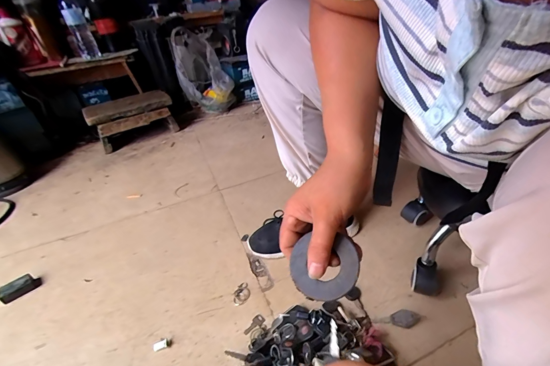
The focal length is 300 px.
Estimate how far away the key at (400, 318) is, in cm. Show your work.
Edges: (372, 320), (422, 316)
Physical span ≈ 8.5 cm
Span in pixels = √((422 - 372)² + (320 - 316)²) = 50 px
Distance from the camera = focal length × physical span / span in pixels = 300 × 8.5 / 50 = 51.0 cm
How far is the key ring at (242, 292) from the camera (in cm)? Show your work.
Edges: (241, 283), (241, 304)
Physical span ≈ 4.2 cm
Span in pixels = 304 - 283 = 21 px
Distance from the camera = focal length × physical span / span in pixels = 300 × 4.2 / 21 = 60.0 cm
